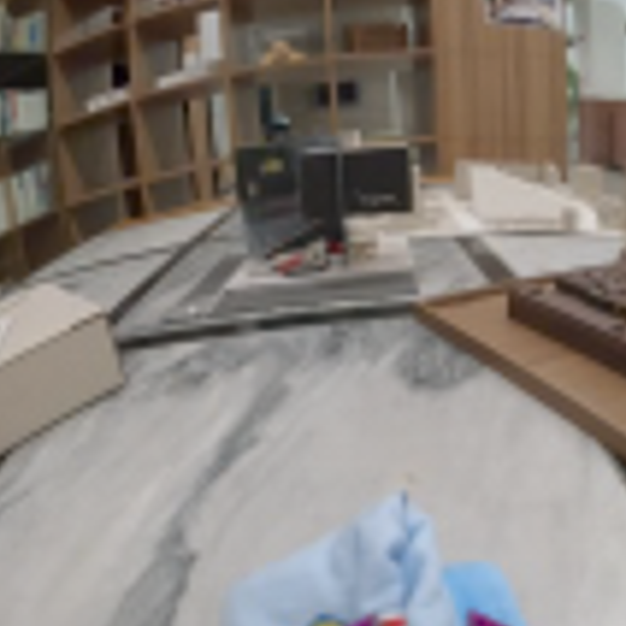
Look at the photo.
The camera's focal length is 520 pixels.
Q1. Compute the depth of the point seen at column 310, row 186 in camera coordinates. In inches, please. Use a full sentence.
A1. In this image, the depth of the point seen at column 310, row 186 is roughly 28.9 inches.

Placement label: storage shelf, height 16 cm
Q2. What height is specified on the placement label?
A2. The label specifies a height of 16 cm.

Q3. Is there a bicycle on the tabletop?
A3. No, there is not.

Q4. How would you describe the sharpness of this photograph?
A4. Blurry and low in detail.

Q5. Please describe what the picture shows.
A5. The picture shows a grey and white marble-patterned surface with a light blue cloth-like item in front, a brown tray to the right, dark box-like objects further back, and wooden shelving in the background.

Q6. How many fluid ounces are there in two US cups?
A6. There are 16 US fluid ounces in two US cups.

